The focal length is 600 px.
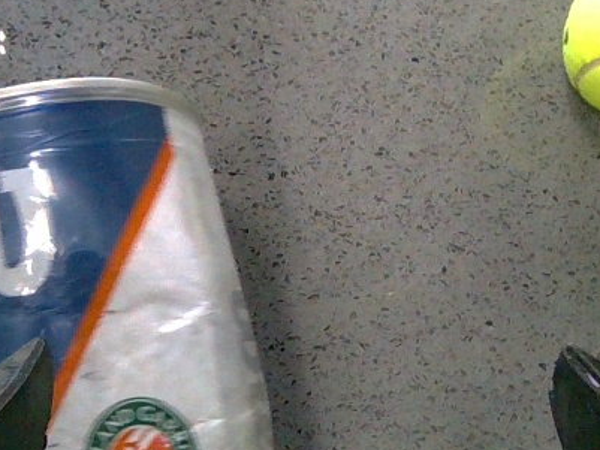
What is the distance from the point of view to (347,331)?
22.2 cm

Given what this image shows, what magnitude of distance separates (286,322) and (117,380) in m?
0.092

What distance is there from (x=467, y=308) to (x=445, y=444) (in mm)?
52

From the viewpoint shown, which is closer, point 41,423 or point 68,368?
point 41,423

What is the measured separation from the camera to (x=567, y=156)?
270 millimetres

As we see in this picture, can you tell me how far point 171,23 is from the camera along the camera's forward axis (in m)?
0.237

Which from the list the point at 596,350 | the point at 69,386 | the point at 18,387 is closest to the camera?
the point at 18,387

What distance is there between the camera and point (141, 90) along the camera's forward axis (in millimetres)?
154

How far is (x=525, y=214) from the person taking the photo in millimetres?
256

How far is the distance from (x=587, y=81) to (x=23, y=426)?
0.245m

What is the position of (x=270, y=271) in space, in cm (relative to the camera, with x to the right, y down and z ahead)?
(-1.1, 1.7, 22.1)

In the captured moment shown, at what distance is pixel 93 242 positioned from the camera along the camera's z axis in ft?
0.452

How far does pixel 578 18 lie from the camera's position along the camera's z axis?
0.805 ft

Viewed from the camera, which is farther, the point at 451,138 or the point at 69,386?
the point at 451,138

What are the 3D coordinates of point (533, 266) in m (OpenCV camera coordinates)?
(0.094, 0.017, 0.250)

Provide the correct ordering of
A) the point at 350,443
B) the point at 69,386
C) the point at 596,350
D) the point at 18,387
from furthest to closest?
the point at 596,350
the point at 350,443
the point at 69,386
the point at 18,387

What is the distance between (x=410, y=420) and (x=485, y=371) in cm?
3.6

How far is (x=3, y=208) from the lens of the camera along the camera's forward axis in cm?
13.6

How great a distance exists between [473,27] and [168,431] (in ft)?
0.735

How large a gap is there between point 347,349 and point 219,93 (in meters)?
0.110

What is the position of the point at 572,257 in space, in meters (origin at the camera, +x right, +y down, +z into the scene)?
(0.112, 0.014, 0.256)

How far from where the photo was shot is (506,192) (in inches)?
10.09

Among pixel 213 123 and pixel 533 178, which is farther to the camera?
pixel 533 178
